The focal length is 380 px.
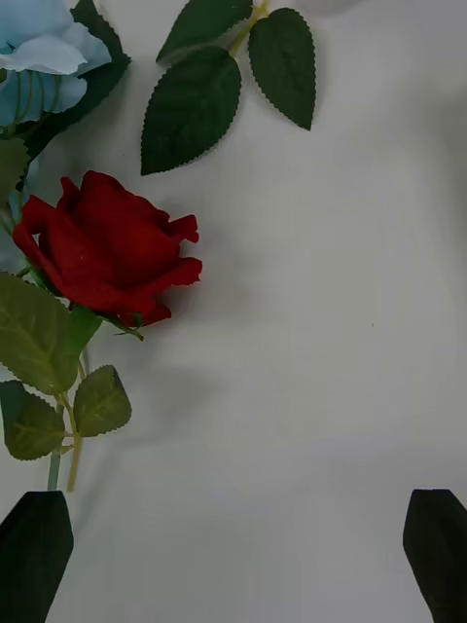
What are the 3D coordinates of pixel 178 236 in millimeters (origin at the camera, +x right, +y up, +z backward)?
(-24, 37, -185)

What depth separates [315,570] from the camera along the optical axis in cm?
22.2

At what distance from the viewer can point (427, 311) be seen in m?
0.194

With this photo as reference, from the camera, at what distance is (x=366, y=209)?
19.6cm

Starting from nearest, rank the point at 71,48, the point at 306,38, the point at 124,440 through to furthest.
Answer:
the point at 71,48
the point at 306,38
the point at 124,440

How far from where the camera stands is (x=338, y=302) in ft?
0.669

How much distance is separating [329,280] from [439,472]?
11.7cm

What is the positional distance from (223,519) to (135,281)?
0.157 m

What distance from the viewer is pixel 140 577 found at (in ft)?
0.826

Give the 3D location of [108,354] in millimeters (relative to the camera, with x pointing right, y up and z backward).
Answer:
(-76, -26, -241)

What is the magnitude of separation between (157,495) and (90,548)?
0.068 metres

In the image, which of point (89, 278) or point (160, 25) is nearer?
point (89, 278)

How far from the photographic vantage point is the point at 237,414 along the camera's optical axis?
8.81 inches

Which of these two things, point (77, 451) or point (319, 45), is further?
point (77, 451)

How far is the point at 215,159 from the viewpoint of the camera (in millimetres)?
212

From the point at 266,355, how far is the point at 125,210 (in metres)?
0.108

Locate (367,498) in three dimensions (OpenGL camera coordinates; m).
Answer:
(0.077, -0.103, -0.211)

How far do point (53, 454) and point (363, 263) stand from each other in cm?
23.3

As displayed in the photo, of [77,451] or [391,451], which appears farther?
[77,451]

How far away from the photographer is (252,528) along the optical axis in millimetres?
229

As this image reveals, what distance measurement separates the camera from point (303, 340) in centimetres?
21.0

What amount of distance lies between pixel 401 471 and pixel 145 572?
0.178 metres

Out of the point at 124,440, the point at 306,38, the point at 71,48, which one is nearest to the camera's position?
the point at 71,48
